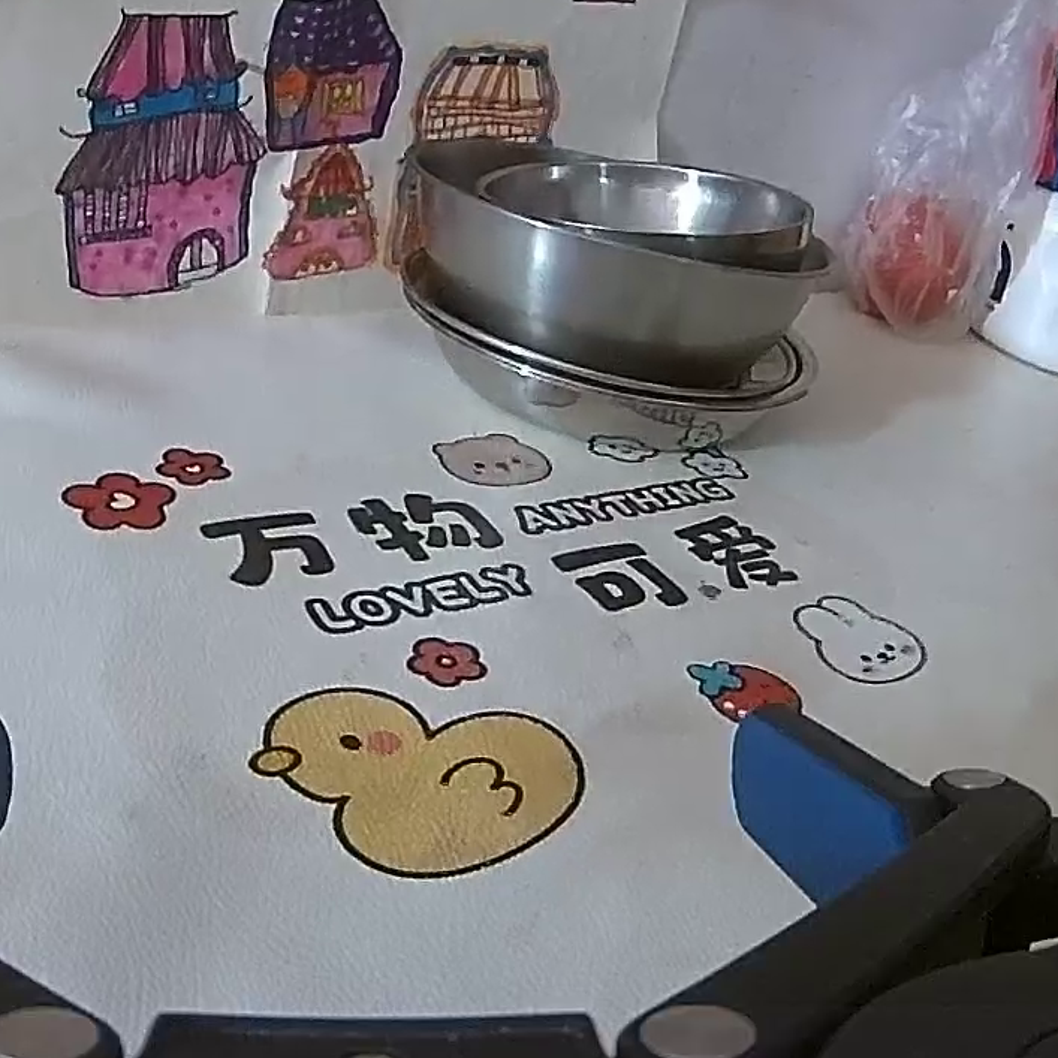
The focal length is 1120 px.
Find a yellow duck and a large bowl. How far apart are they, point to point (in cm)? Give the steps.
Yellow duck: pixel (421, 801), depth ≈ 23.1 cm
Large bowl: pixel (570, 295), depth ≈ 36.0 cm
Gap in the image plane ≈ 13.6 cm
Depth gap = 36.0 - 23.1 = 12.9 cm
Total distance = sqrt(gap in the image plane^2 + depth gap^2) = sqrt(13.6^2 + 12.9^2) = 18.7 cm
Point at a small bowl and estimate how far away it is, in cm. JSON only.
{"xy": [629, 193], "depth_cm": 44.9}
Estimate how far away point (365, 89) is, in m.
0.442
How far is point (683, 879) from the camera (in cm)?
21.6
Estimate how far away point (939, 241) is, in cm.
53.4
